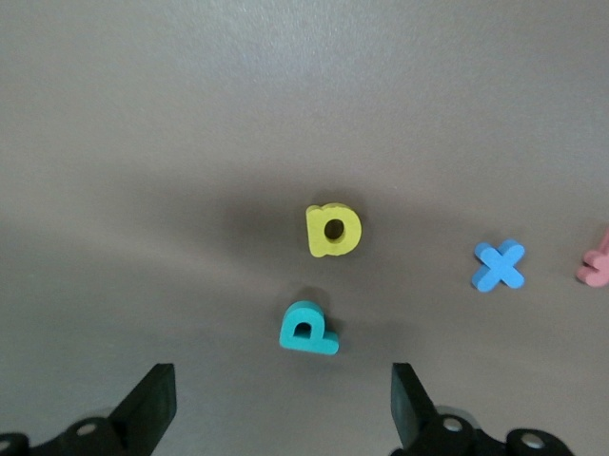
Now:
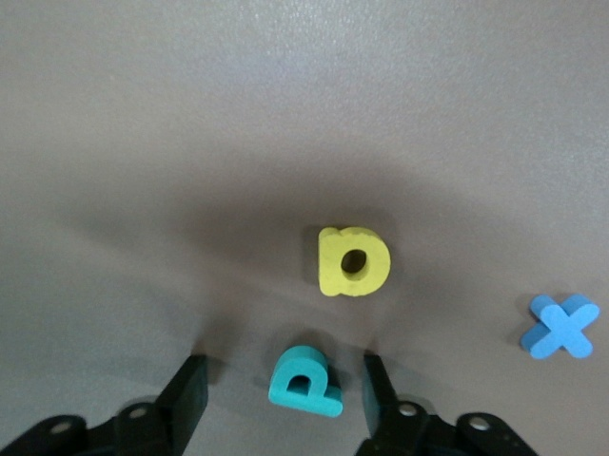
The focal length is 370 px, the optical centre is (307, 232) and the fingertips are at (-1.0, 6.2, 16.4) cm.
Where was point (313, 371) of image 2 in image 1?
[312, 318]
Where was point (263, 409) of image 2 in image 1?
[276, 355]
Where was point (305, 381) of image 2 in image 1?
[307, 327]
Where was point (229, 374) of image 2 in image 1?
[248, 330]
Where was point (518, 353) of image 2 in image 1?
[469, 289]
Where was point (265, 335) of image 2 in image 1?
[273, 294]
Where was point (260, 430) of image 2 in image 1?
[275, 372]
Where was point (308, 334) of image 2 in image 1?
[306, 290]
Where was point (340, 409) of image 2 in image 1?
[336, 348]
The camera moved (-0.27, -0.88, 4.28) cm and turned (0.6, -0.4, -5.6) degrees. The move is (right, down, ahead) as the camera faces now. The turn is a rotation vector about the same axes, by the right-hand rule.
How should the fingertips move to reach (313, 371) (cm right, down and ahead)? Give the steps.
In image 1: (312, 318)
Lens distortion: small
Corrected for the turn = (312, 318) rotated by (-0.6, 0.4, 5.6) degrees = (306, 322)
Shift in y = 322 - 371 = -49 px
Pixels from centre = 322 - 232 = 90 px
Depth = (focal length * move down - pixels from centre * move ahead) / shift = (370 * (-0.88) - 90 * 4.28) / (-49) = (-325.6 - 385.2) / (-49) = -710.8 / (-49) = 14.5 cm
Right of the camera = (x - centre x) * depth / focal length = (313 - 307) * 14.5 / 370 = 0.2 cm
Down from the camera = (y - centre y) * depth / focal length = (371 - 232) * 14.5 / 370 = 5.4 cm
From the fingertips = (right, down, depth) - fingertips = (0.2, 5.4, 14.5) - (-1.0, 6.2, 16.4) = (1.2, -0.8, -1.9) cm
Between the fingers? yes
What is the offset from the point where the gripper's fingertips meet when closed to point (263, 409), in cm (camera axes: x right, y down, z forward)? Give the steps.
In image 1: (276, 355)
Lens distortion: small
Corrected for the turn = (276, 355) rotated by (-0.6, 0.4, 5.6) degrees = (266, 356)
Shift in y = 356 - 409 = -53 px
Pixels from centre = 356 - 232 = 124 px
Depth = (focal length * move down - pixels from centre * move ahead) / shift = (370 * (-0.88) - 124 * 4.28) / (-53) = (-325.6 - 530.72) / (-53) = -856.32 / (-53) = 16.2 cm
Right of the camera ≈ -2.0 cm
Down from the camera ≈ 7.9 cm
From the fingertips = (right, down, depth) - fingertips = (-2.0, 7.9, 16.2) - (-1.0, 6.2, 16.4) = (-1.0, 1.7, -0.2) cm
Between the fingers? maybe
